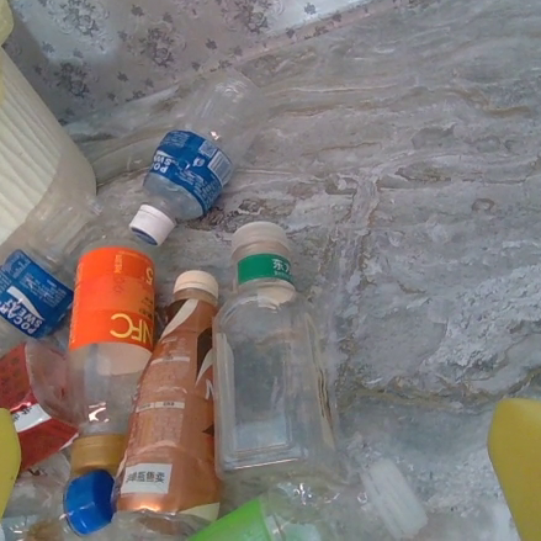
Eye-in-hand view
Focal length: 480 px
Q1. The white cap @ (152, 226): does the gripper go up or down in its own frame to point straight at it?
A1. Down.

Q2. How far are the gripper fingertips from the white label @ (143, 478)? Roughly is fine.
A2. Approximately 0.18 m.

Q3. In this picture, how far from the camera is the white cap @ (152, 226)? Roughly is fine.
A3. Approximately 0.38 m.

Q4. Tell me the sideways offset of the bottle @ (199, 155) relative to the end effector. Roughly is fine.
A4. Left: 0.04 m.

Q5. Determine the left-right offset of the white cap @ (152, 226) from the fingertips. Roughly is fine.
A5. Left: 0.08 m.

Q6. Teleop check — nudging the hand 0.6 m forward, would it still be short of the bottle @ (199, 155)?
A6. No.

